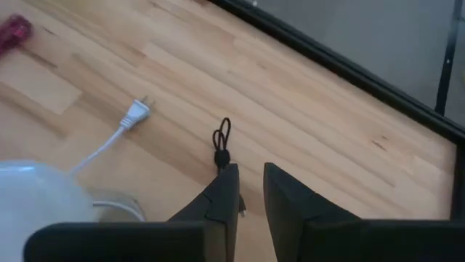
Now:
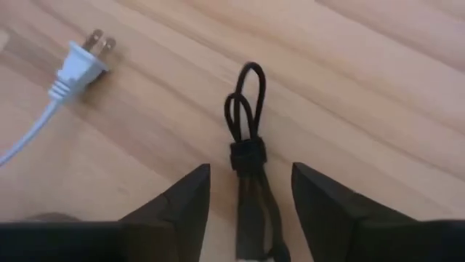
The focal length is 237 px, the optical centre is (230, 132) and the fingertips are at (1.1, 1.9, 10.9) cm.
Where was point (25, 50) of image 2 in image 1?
[93, 101]
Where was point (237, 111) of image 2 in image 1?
[219, 137]
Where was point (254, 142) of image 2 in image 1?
[226, 150]
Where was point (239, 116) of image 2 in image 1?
[220, 139]
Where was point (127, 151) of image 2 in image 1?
[158, 157]
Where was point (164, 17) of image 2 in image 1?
[181, 95]
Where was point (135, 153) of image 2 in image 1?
[163, 159]
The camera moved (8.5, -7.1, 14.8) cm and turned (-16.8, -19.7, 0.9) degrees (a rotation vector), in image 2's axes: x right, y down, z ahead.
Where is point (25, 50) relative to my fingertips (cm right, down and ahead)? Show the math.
Match in image 1: (93, 101)
Lens distortion: small
Without the rotation = (93, 101) rotated by (16.8, 19.7, -0.9) degrees = (180, 35)
Parallax in x = 180 - 25 = 155 px
Pixels from centre = 180 - 230 = -50 px
Depth = (focal length · move right - pixels from centre · move ahead) / parallax = (237 · 8.5 - (-50) · 14.8) / 155 = (2014.5 - (-740)) / 155 = 2754.5 / 155 = 17.8 cm
Right of the camera ≈ -15.7 cm
Down from the camera ≈ -6.2 cm
From the fingertips = (right, down, depth) - fingertips = (-15.7, -6.2, 17.8) - (1.1, 1.9, 10.9) = (-16.8, -8.1, 6.9) cm
Would the fingertips close on that exact spot? no
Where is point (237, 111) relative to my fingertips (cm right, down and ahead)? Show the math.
Match in image 1: (219, 137)
Lens distortion: small
Without the rotation = (219, 137) rotated by (16.8, 19.7, -0.9) degrees = (304, 63)
Parallax in x = 304 - 237 = 67 px
Pixels from centre = 304 - 230 = 74 px
Depth = (focal length · move right - pixels from centre · move ahead) / parallax = (237 · 8.5 - 74 · 14.8) / 67 = (2014.5 - 1095.2) / 67 = 919.3 / 67 = 13.7 cm
Right of the camera = (x - centre x) · depth / focal length = (237 - 230) · 13.7 / 237 = 0.4 cm
Down from the camera = (y - centre y) · depth / focal length = (111 - 132) · 13.7 / 237 = -1.2 cm
From the fingertips = (right, down, depth) - fingertips = (0.4, -1.2, 13.7) - (1.1, 1.9, 10.9) = (-0.7, -3.1, 2.8) cm
Would the fingertips close on that exact spot? no
